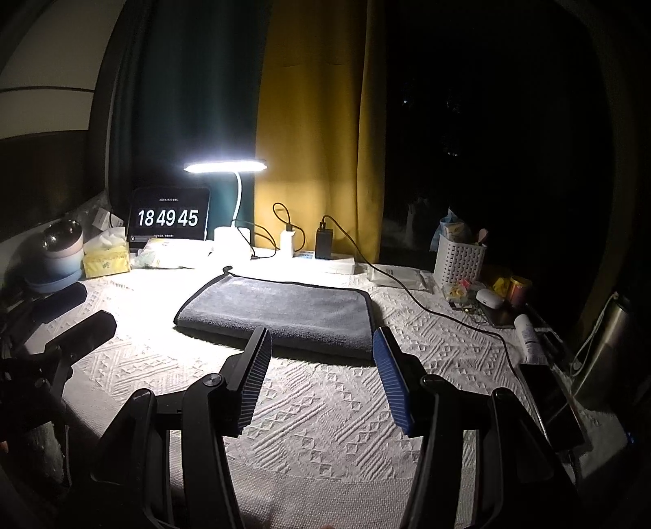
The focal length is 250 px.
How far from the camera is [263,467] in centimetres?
15.8

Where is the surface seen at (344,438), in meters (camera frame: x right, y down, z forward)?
(0.021, 0.162, 0.196)

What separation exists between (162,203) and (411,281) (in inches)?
26.22

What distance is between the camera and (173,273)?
1.570 ft

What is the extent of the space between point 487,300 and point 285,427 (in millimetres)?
434

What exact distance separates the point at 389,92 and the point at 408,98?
51 mm

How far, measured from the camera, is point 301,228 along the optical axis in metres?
0.63

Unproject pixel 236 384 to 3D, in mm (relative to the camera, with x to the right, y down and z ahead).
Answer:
(-29, 40, 75)

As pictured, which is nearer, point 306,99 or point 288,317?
point 288,317

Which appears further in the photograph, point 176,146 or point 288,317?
point 176,146

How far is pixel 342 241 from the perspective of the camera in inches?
24.56

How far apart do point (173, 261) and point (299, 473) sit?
491mm

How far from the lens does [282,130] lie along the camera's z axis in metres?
0.53

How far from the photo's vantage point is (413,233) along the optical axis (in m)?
0.61

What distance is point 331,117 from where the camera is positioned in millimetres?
493

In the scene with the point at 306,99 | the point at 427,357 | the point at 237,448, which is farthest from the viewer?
the point at 306,99

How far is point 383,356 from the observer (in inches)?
3.96

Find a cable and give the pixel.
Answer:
(437,313)

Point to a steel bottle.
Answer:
(606, 346)

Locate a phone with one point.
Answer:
(549, 403)
